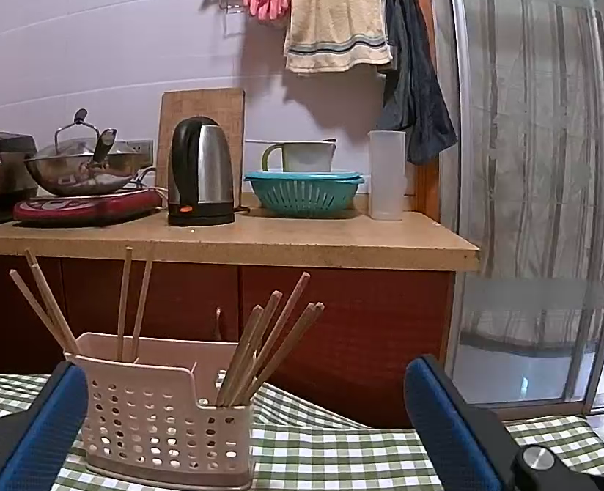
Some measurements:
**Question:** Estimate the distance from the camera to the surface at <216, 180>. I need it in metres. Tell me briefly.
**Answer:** 0.943 m or so.

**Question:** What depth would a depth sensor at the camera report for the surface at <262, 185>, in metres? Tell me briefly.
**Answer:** The surface at <262, 185> sits about 1.062 m away.

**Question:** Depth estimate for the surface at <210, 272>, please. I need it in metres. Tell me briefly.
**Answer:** It's 0.778 m away.

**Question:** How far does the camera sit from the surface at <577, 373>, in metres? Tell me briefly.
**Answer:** Approximately 1.493 m.

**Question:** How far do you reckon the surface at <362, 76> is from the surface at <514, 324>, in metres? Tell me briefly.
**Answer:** Estimated: 1.086 m.

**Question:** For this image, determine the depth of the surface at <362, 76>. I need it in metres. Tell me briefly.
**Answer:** Somewhere near 1.245 m.

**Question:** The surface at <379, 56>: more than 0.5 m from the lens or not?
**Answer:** yes

